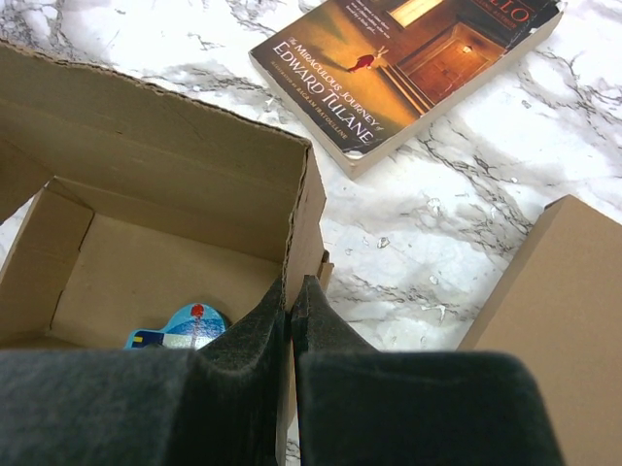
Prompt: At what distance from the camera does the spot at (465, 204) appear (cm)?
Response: about 26.6 centimetres

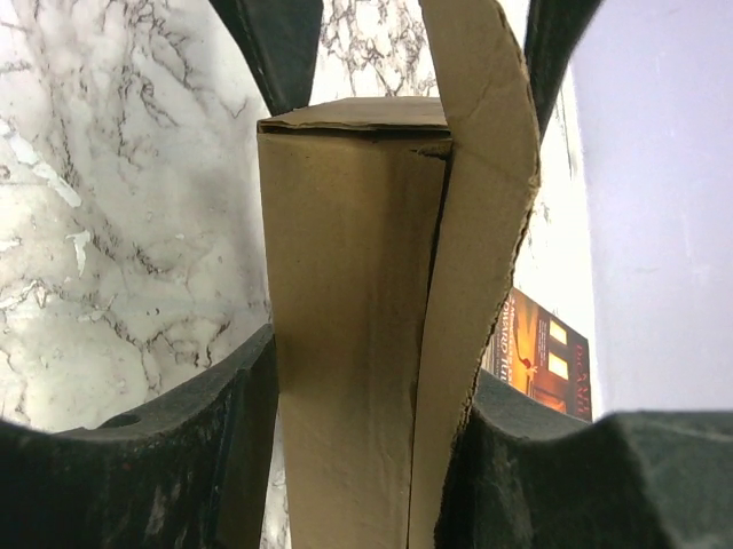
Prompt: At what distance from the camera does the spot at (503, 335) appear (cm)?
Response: about 38.7 centimetres

